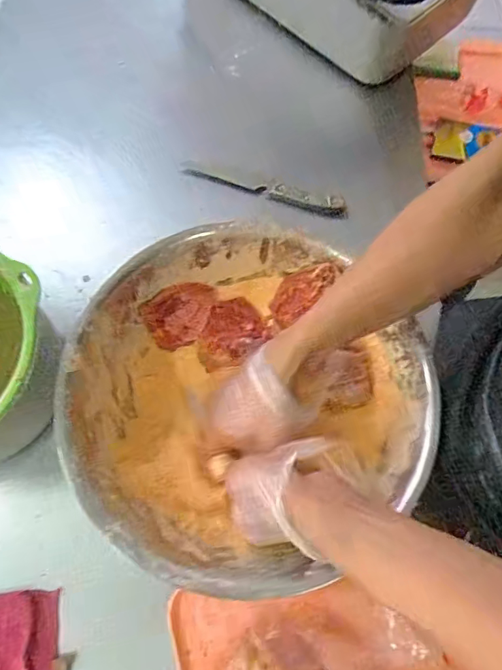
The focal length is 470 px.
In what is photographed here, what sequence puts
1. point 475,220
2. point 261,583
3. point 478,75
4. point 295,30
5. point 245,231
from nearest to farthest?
1. point 475,220
2. point 261,583
3. point 245,231
4. point 295,30
5. point 478,75

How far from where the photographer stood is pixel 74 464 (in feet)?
1.36

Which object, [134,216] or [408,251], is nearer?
[408,251]

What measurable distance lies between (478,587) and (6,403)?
392 millimetres

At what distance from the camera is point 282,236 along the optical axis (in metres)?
0.50

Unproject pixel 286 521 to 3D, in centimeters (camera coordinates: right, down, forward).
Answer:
(2.5, 13.3, 33.2)

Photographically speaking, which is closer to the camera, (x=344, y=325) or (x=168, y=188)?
(x=344, y=325)

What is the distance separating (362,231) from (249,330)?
593 mm

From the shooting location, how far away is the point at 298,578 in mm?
391

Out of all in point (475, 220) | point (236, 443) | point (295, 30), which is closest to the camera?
point (475, 220)

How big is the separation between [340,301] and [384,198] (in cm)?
70.1

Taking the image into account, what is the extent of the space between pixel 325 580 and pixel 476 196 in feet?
1.07

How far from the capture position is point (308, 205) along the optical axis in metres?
0.67

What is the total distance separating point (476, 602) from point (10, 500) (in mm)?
480

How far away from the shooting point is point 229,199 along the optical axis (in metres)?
0.98

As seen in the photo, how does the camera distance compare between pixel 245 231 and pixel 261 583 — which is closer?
pixel 261 583

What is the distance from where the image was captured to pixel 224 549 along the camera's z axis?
47.2 cm

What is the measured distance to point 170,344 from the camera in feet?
1.82

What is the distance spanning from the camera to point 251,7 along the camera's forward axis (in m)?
0.83

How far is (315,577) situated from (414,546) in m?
0.11

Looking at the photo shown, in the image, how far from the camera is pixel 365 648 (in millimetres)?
386

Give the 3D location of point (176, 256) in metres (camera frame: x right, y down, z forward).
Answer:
(-0.080, -0.084, 0.500)

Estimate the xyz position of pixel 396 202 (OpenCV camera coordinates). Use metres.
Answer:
(0.315, -0.287, 1.009)
